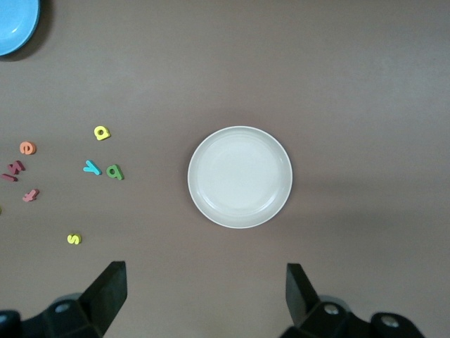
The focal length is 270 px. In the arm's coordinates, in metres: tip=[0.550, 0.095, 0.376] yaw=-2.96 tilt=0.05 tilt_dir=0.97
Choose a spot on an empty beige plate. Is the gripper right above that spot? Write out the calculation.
Empty beige plate: pixel (240, 177)
Spot straight below the gripper: (226, 171)
Gap right in the picture: about 0.029 m
Gap up in the picture: about -0.010 m
Picture right, in the arm's axes = (cos(yaw), sin(yaw)) = (cos(-2.96), sin(-2.96)) = (-0.984, -0.181)
Picture up, in the arm's axes = (-sin(yaw), cos(yaw)) = (0.181, -0.984)
Move = gap right * picture right + gap up * picture up = 0.029 * (-0.984, -0.181) + (-0.010) * (0.181, -0.984) = (-0.030, 0.005) m
Target = tip + move = (0.550, 0.095) + (-0.030, 0.005) = (0.520, 0.100) m
Length of the move = sqrt((-0.030)^2 + 0.005^2) = 0.030 m
Lined up (within 0.02 m)? 0.030 >= 0.02, so no
